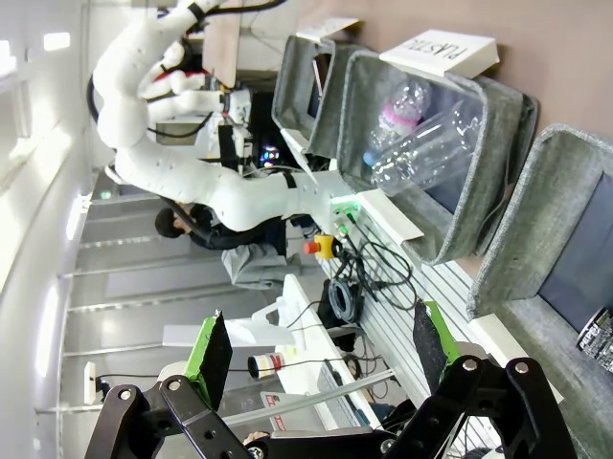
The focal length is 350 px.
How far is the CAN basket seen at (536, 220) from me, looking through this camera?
The range from the camera to the CAN basket seen at (536, 220) is 30.8 centimetres.
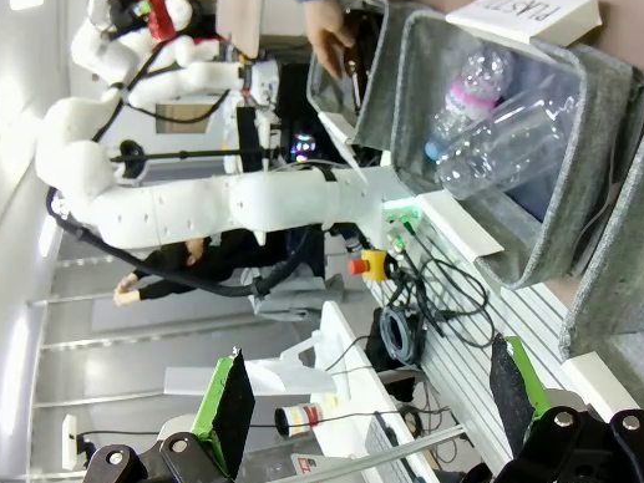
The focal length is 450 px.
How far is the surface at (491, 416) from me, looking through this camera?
The range from the camera to the surface at (491, 416) is 76.6 centimetres.
